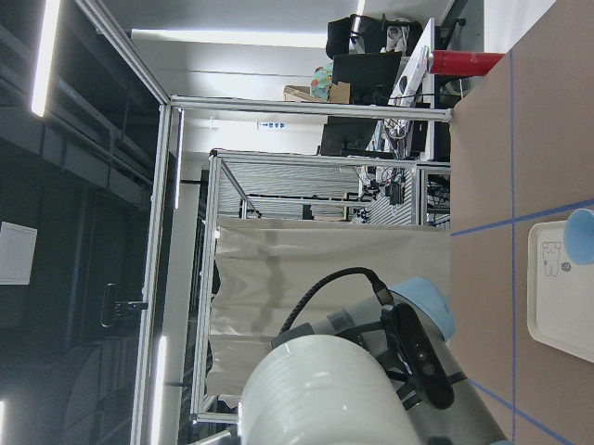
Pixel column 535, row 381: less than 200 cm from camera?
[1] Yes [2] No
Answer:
1
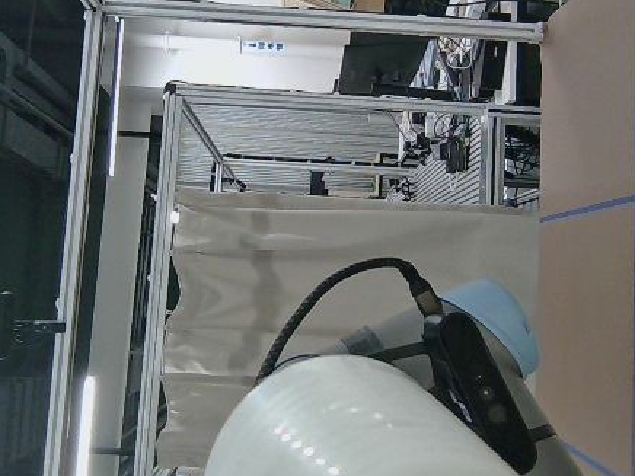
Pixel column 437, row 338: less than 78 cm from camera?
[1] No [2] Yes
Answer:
2
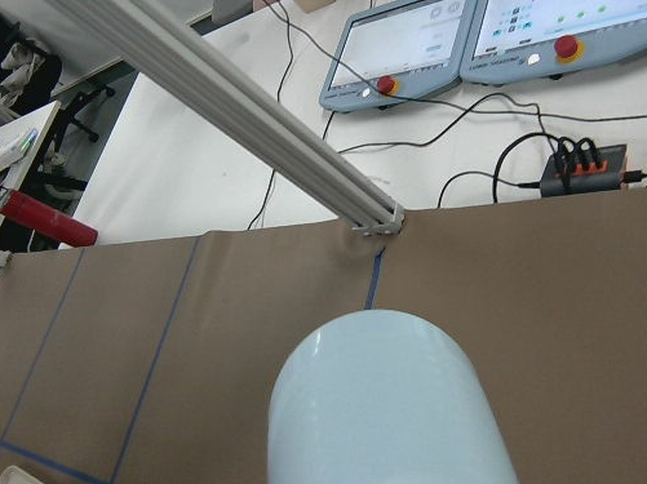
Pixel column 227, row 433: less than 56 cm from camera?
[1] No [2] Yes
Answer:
1
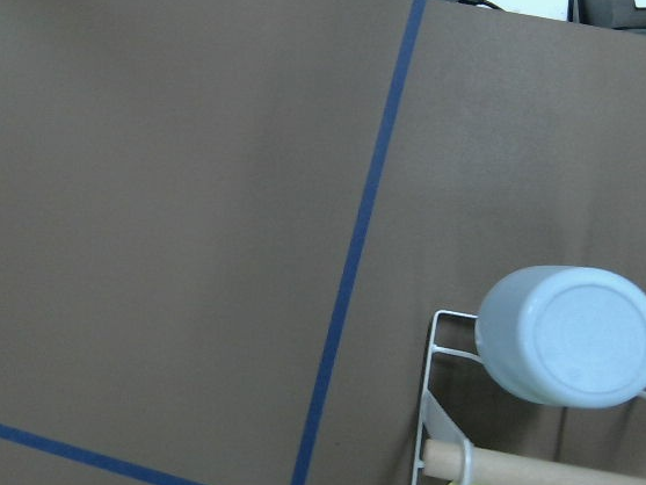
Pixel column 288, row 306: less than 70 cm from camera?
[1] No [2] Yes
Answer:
2
